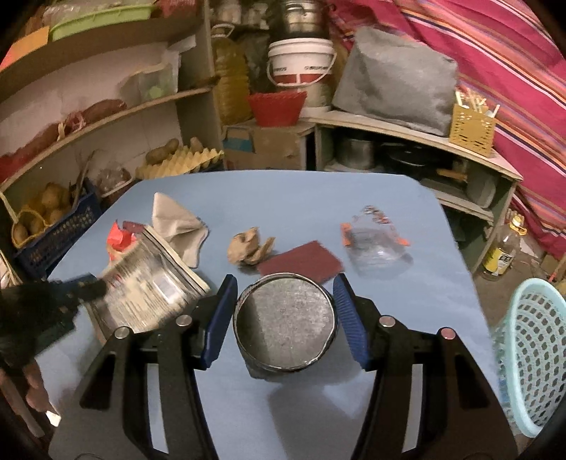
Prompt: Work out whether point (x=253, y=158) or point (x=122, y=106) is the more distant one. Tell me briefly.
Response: Looking at point (x=253, y=158) and point (x=122, y=106), the one further back is point (x=253, y=158).

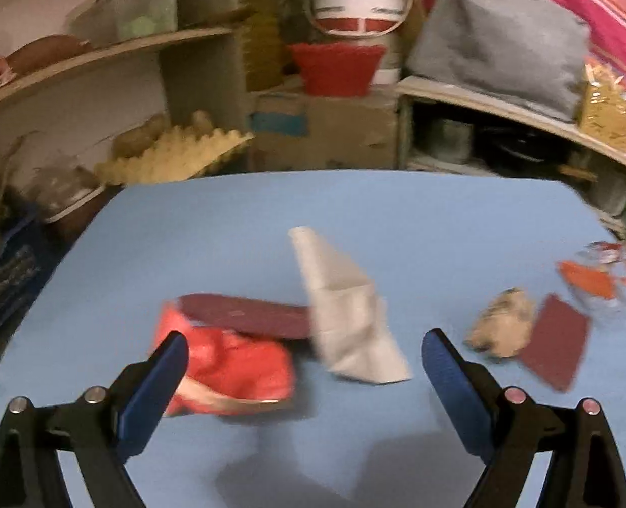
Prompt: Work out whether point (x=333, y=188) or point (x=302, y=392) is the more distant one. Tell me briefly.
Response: Looking at point (x=333, y=188) and point (x=302, y=392), the one further back is point (x=333, y=188).

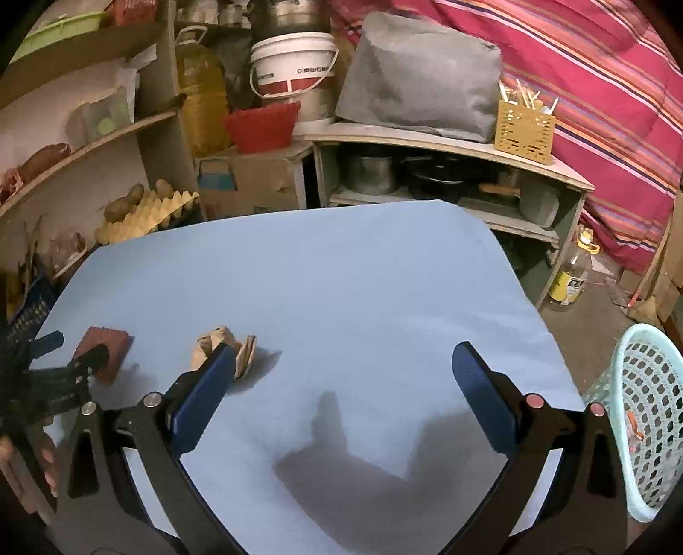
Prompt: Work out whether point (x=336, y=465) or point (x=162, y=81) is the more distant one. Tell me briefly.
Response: Looking at point (x=336, y=465) and point (x=162, y=81), the one further back is point (x=162, y=81).

